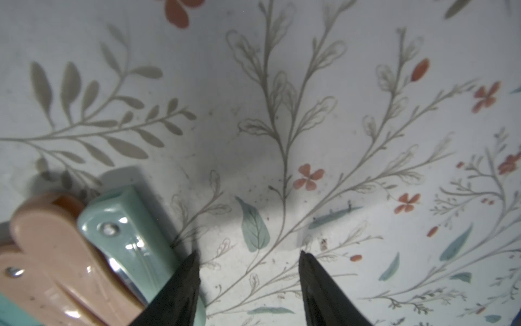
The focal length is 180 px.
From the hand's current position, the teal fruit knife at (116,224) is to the left.
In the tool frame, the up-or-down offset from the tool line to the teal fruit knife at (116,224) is 3.4 cm up.
